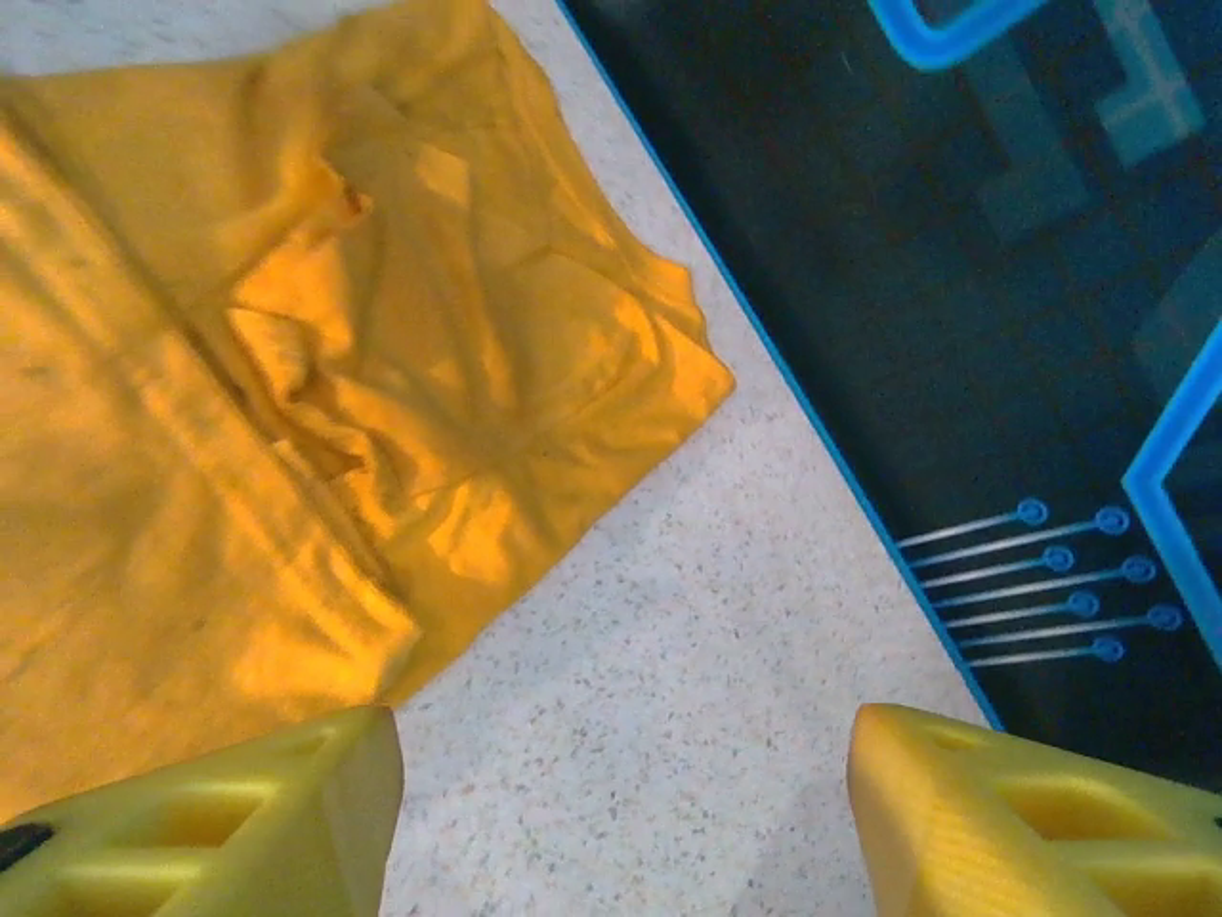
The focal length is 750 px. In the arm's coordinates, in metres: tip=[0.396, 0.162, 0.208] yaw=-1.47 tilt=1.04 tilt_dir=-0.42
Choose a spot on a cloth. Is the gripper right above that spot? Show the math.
Cloth: pixel (346, 348)
Where the gripper would land: (225, 761)
Offset right in the image ≈ 0.011 m
Offset up in the image ≈ 0.140 m
Image right, in the arm's axes = (cos(yaw), sin(yaw)) = (cos(-1.47), sin(-1.47)) = (0.101, -0.995)
Image up, in the arm's axes = (-sin(yaw), cos(yaw)) = (0.995, 0.101)
Move = offset right · image right + offset up · image up = 0.011 · (0.101, -0.995) + 0.140 · (0.995, 0.101) = (0.140, 0.003) m
New position = tip + move = (0.396, 0.162) + (0.140, 0.003) = (0.536, 0.165) m
Length of the move = √(0.140² + 0.003²) = 0.140 m
Lined up (within 0.02 m)? 0.140 ≥ 0.02, so no
